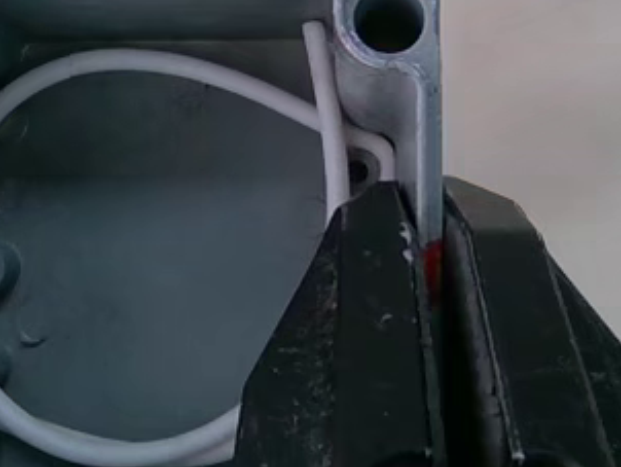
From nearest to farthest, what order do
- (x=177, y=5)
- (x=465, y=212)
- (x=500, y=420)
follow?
(x=500, y=420)
(x=465, y=212)
(x=177, y=5)

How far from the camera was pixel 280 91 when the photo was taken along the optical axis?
0.381 ft

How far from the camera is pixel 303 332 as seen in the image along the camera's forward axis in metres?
0.071

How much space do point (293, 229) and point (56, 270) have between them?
0.036 m

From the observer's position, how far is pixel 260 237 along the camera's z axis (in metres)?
0.122

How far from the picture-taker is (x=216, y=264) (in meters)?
0.122

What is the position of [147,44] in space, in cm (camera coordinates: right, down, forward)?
(-2.5, -2.9, 12.4)

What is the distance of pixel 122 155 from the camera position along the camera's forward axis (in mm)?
124

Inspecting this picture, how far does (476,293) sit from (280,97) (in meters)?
0.053

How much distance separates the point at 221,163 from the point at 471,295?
0.195 feet

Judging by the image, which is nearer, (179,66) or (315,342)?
(315,342)

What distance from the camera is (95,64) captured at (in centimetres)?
11.9

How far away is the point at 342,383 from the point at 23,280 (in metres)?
0.075

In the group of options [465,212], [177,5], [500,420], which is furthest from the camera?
[177,5]

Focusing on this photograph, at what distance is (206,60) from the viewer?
0.404 ft

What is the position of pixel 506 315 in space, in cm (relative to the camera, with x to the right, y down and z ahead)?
(1.7, 0.7, 6.9)

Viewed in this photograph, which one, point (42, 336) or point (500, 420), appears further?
point (42, 336)

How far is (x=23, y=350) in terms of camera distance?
0.124 meters

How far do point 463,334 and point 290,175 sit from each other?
0.178 feet

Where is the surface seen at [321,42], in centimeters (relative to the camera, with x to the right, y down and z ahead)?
(0.2, -2.6, 10.9)

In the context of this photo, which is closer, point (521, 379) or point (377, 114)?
point (521, 379)

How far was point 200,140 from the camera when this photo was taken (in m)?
0.123

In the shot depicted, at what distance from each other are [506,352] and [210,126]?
0.069 metres
